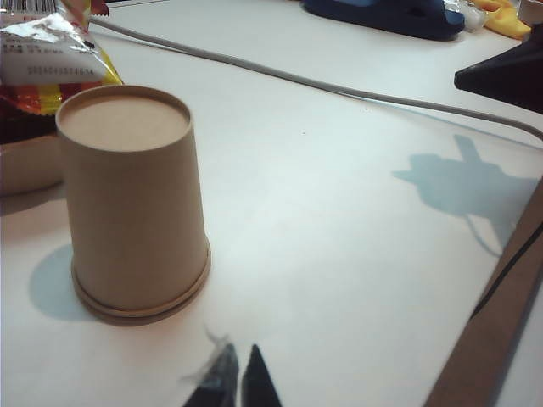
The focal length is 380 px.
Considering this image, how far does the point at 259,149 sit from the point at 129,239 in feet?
0.594

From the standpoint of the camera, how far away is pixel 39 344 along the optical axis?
0.185 m

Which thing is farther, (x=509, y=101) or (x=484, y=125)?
(x=484, y=125)

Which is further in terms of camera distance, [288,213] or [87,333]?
[288,213]

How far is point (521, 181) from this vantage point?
354mm

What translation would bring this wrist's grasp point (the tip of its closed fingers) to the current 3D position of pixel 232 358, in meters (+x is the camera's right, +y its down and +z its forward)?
(-0.014, 0.040, 0.100)

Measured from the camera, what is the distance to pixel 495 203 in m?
0.323

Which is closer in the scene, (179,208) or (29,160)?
(179,208)

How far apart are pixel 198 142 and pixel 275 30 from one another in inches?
12.11

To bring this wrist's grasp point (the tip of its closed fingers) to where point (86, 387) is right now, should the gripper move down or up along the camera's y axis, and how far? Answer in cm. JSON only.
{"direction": "down", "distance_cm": 4.5}

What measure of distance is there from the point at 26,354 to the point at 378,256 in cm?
20.5

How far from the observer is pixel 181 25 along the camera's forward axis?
51.1 cm

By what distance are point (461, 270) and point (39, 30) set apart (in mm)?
294

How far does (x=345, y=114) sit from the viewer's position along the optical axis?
0.403m

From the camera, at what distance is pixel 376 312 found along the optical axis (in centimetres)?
22.7

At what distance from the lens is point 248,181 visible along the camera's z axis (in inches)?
11.74

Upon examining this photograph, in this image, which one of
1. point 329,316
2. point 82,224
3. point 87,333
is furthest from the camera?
point 329,316

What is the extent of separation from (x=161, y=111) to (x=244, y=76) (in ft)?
0.902

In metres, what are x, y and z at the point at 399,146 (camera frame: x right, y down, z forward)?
(0.115, -0.056, 0.370)

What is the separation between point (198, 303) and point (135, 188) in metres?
0.087

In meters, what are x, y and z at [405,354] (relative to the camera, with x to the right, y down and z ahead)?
(0.069, 0.081, 0.210)

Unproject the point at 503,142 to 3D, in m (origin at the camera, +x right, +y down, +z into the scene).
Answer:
(0.236, -0.066, 0.407)

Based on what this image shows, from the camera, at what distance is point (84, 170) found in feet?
0.487

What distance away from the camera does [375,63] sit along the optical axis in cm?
52.1

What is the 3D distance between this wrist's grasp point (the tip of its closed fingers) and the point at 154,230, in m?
0.092

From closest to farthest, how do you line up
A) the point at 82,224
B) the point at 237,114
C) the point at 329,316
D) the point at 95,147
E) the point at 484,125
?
the point at 95,147, the point at 82,224, the point at 329,316, the point at 237,114, the point at 484,125

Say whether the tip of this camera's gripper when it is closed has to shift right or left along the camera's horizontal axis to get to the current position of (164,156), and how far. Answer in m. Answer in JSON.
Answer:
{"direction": "left", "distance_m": 0.036}
